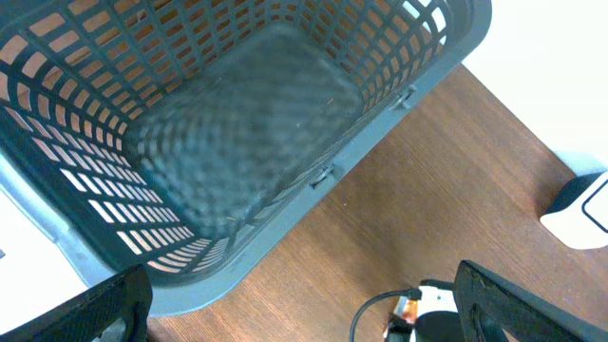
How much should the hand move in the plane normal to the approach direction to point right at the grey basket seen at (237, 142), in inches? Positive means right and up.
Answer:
(-4.3, -4.2)
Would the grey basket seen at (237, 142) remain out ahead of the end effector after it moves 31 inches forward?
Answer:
no
